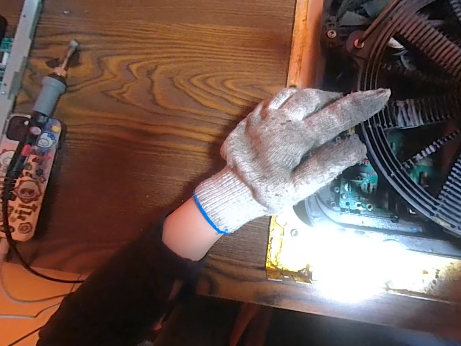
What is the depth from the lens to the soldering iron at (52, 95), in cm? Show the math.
Opposite edges: (71, 40), (36, 138)
Physical size across the view ~ 12.0 cm
Size in the image = sqrt((71 - 36)**2 + (138 - 40)**2) = 104 px
Focal length ~ 240 px
Depth = focal length * physical size / size in the image = 240 * 12.0 / 104 = 27.7 cm
